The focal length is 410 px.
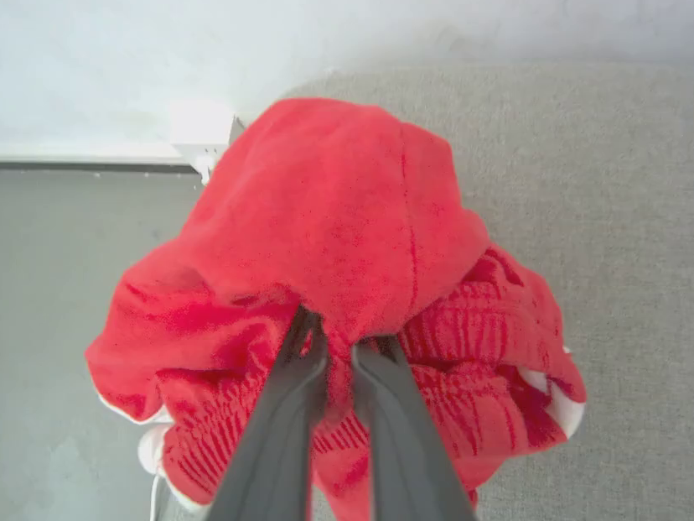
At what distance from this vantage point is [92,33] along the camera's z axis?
0.410 metres

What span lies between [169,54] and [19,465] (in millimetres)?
635

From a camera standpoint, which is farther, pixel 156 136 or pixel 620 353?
pixel 156 136

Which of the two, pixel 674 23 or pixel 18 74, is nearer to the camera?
pixel 674 23

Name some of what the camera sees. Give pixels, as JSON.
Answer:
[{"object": "shorts", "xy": [323, 228]}]

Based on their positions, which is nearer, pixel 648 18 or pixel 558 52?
pixel 648 18

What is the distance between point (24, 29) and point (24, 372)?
0.520 m

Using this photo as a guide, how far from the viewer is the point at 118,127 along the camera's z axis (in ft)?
1.948

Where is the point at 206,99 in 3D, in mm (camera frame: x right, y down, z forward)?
(-176, -202, 510)

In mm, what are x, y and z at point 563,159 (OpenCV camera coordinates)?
(147, -68, 272)

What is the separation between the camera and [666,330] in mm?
222

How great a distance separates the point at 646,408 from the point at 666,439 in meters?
0.017

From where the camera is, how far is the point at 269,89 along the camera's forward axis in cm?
47.9

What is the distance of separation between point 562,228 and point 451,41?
226mm

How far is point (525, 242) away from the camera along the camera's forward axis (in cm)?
25.8

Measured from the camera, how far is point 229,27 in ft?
1.279

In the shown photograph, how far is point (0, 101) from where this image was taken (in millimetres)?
551

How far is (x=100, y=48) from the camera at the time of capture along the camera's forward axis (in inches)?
16.99
